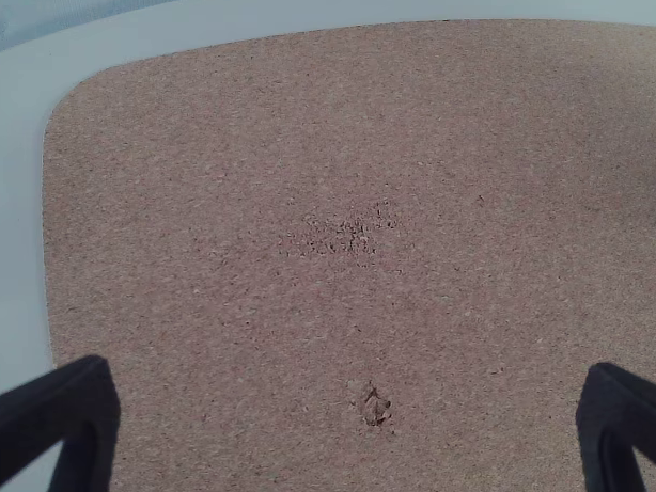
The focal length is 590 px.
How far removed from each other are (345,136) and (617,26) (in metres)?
0.22

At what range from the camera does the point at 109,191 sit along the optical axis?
239 mm

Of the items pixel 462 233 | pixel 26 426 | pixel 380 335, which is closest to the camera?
pixel 26 426

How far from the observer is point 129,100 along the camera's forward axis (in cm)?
26.1

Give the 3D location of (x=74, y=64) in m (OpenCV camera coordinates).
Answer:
(-0.137, -0.097, 0.272)

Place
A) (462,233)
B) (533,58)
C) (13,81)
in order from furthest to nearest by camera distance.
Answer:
1. (533,58)
2. (13,81)
3. (462,233)

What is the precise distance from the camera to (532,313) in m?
0.23

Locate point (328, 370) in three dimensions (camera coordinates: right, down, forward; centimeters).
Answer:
(0.0, 4.6, 21.4)

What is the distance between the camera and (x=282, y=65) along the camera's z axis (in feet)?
0.91

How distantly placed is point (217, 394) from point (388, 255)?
3.43 inches

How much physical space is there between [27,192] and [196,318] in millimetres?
106

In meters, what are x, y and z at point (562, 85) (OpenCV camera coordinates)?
(0.127, -0.088, 0.289)

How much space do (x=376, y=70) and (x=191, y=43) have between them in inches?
3.81

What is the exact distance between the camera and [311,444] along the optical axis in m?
0.20

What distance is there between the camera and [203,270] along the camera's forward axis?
0.23 metres

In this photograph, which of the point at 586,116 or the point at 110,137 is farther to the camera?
the point at 586,116

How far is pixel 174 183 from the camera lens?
0.798 feet

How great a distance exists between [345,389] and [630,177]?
181 millimetres

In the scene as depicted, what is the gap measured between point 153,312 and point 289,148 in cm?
9.2

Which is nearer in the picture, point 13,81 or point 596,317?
point 596,317

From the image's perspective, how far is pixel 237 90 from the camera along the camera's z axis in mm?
267

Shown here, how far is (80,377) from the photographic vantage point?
0.08 m

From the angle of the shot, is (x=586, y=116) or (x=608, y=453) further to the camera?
(x=586, y=116)
